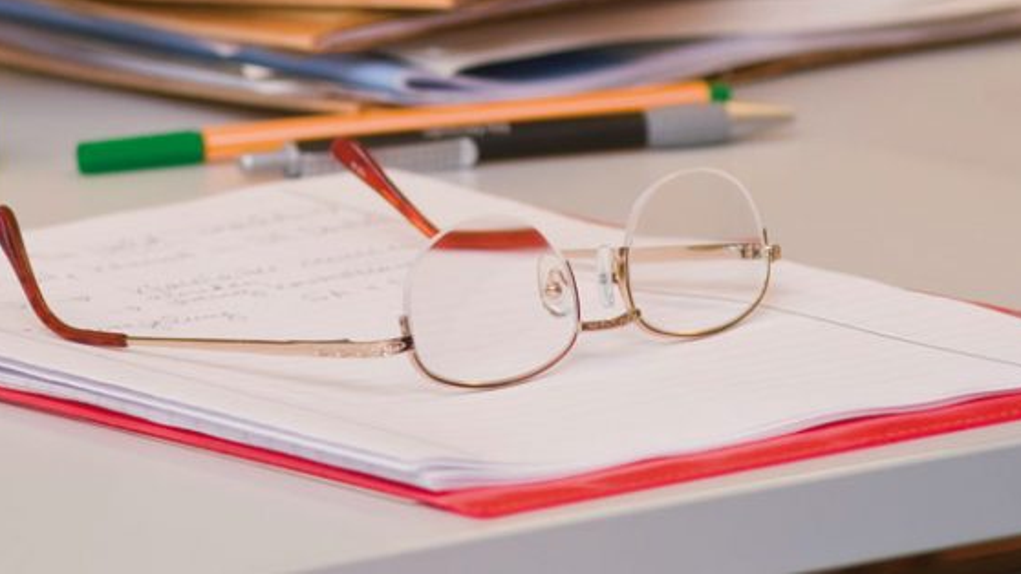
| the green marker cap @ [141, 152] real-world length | 0.033 metres |
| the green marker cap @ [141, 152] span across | 0.009 metres |
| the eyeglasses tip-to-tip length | 0.158 metres |
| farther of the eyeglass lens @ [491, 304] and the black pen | The black pen |
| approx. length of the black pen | 0.145 metres |
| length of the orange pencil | 0.172 metres |
